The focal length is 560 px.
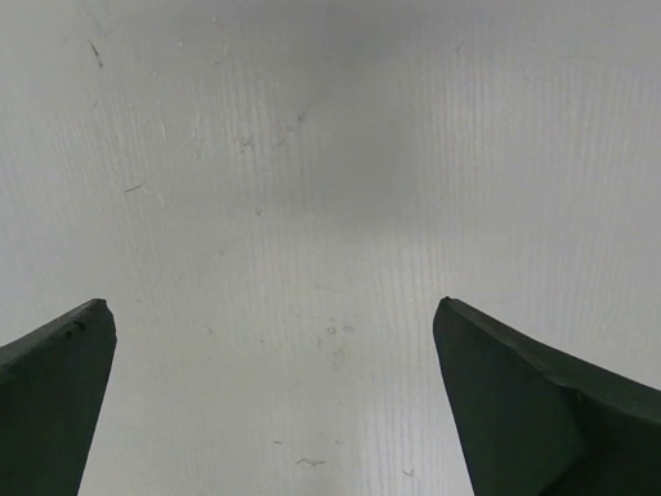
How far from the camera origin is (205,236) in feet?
0.965

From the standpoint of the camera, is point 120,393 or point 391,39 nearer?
point 391,39

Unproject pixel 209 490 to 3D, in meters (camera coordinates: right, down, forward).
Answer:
(-0.080, 0.158, 0.357)

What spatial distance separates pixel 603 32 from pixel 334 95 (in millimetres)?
121

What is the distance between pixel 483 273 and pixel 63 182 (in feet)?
0.747

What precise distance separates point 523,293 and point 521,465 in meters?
0.207

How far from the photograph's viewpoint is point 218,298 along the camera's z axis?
1.008 ft

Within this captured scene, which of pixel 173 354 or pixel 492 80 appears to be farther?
pixel 173 354

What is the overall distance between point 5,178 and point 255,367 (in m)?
0.175

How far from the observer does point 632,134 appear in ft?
0.881

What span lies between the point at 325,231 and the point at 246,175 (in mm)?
50

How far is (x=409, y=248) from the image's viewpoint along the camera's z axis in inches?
11.50

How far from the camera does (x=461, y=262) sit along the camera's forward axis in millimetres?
294

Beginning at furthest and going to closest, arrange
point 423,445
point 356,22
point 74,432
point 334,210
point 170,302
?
point 423,445, point 170,302, point 334,210, point 356,22, point 74,432

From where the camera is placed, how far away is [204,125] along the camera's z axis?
273 mm

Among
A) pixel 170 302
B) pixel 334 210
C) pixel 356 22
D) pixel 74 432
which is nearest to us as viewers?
pixel 74 432

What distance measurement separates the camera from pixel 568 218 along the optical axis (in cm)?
28.4

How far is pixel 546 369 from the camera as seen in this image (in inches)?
3.87

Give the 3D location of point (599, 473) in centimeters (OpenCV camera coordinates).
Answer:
(3.6, 3.0, 7.8)

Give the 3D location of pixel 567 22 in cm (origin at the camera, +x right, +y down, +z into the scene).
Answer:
(10.3, -9.9, 25.2)

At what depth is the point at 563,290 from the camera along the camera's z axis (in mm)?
297

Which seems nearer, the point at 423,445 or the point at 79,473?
the point at 79,473

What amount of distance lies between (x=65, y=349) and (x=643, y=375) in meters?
0.305
